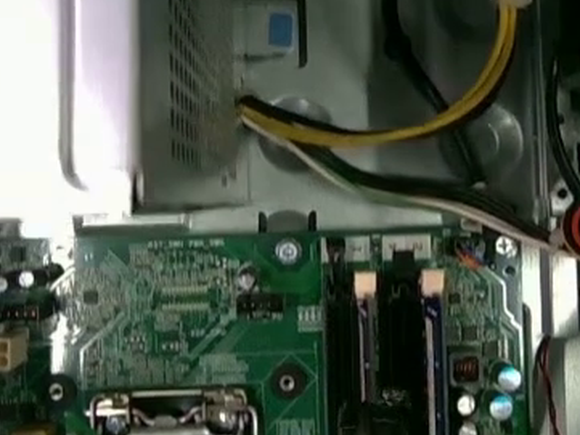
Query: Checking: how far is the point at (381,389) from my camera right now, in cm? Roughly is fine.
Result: 21 centimeters.
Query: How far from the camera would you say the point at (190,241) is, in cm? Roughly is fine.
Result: 22 centimeters.
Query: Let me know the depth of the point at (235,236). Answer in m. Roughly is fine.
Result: 0.21 meters.
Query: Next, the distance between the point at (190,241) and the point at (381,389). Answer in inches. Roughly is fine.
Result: 3 inches.
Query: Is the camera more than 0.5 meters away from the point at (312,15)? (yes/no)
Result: No.
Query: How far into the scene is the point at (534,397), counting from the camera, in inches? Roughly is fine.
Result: 9 inches.
